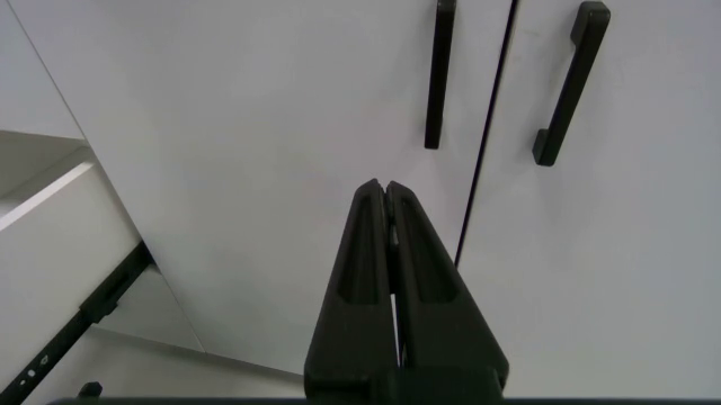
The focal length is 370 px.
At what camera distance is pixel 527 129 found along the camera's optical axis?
0.937ft

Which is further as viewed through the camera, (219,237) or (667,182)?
(219,237)

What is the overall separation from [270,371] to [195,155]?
0.470 metres

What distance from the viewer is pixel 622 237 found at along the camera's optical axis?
13.03 inches

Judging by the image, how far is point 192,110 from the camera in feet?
1.047

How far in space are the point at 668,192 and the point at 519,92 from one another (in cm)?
15.2

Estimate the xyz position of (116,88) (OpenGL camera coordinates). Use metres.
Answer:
(-0.209, 0.098, -0.318)

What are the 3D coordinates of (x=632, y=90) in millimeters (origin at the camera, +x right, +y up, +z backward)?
(186, 75, -248)

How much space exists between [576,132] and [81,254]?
495 millimetres

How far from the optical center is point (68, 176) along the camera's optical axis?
38.6 centimetres

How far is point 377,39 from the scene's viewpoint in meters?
0.253

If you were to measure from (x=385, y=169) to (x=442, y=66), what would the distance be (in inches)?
4.29

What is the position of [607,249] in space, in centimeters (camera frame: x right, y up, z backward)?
(23.5, -4.5, -34.3)

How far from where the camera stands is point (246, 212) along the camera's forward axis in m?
0.398

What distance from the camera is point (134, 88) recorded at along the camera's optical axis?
1.030ft

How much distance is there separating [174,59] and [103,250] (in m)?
0.266

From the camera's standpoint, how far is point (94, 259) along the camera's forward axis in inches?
16.42

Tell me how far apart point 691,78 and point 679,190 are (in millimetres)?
98

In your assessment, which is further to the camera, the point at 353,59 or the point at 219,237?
the point at 219,237

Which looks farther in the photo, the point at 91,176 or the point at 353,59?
the point at 91,176

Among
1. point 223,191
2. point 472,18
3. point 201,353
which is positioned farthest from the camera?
point 201,353

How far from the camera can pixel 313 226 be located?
395mm

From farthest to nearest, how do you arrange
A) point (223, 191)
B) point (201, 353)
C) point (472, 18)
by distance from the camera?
point (201, 353), point (223, 191), point (472, 18)
